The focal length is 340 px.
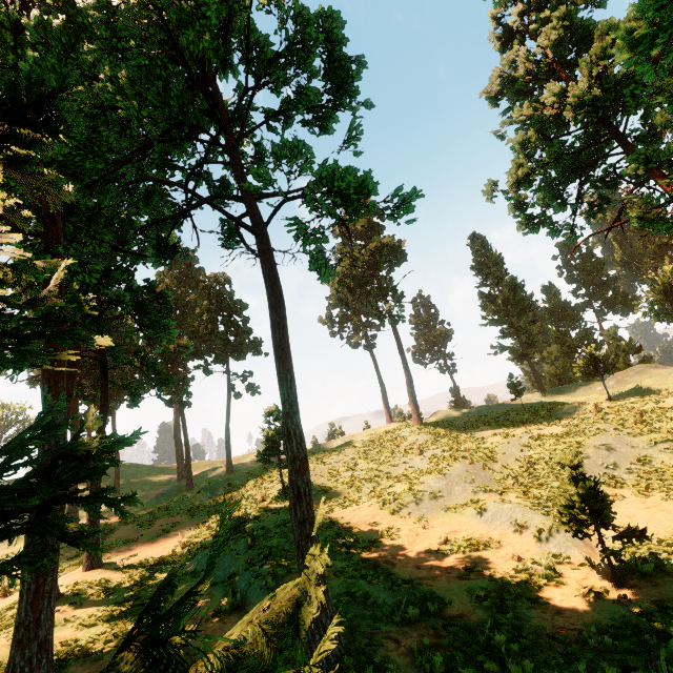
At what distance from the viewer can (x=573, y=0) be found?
15719 millimetres

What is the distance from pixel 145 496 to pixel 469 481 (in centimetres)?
3805

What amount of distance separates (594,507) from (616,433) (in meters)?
13.3

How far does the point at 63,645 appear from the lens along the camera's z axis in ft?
34.1

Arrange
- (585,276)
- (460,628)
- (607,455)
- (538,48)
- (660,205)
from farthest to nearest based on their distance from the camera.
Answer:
(585,276)
(607,455)
(538,48)
(660,205)
(460,628)

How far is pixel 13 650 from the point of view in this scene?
8422 millimetres

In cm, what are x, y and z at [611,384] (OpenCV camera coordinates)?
(3006, 523, 3678)

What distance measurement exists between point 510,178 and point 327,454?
2627 centimetres

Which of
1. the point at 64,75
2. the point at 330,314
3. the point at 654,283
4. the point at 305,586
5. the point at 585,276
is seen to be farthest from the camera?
the point at 585,276

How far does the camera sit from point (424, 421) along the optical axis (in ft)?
125

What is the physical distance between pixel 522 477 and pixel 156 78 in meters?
22.9

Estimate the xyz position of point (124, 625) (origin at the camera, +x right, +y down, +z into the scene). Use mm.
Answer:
(-7020, 9563, 11148)

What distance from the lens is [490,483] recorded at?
18531 mm

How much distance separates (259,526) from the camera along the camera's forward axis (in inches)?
649

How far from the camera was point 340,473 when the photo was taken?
88.1 ft

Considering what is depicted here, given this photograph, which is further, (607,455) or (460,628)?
(607,455)

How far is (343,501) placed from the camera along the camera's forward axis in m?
21.5

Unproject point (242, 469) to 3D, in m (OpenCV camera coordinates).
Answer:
(-10.69, 15.11, 38.22)

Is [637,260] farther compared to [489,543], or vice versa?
[637,260]

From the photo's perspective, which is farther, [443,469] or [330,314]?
[330,314]

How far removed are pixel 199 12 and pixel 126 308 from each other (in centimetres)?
1487

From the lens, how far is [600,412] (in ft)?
78.3

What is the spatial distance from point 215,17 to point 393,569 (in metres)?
16.1
